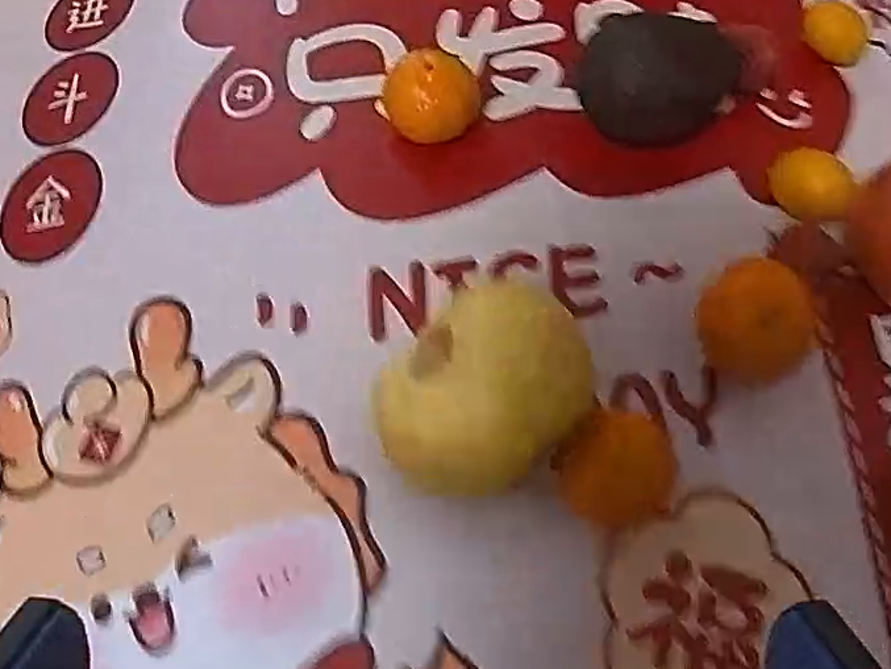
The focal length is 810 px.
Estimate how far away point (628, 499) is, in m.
0.255
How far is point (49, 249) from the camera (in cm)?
33.8
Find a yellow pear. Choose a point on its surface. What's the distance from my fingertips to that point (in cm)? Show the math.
Where the fingertips would meet: at (415, 590), depth ≈ 13.1 cm
Yellow pear: at (491, 385), depth ≈ 23.4 cm
Ahead = object depth - fingertip depth = 23.4 - 13.1 = 10.3 cm
Right of the fingertips ≈ 2.2 cm
Down from the fingertips ≈ -3.3 cm
Total distance = √(ahead² + right² + down²) = √(10.3² + 2.2² + (-3.3)²) = 11.0 cm
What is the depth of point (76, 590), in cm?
28.0
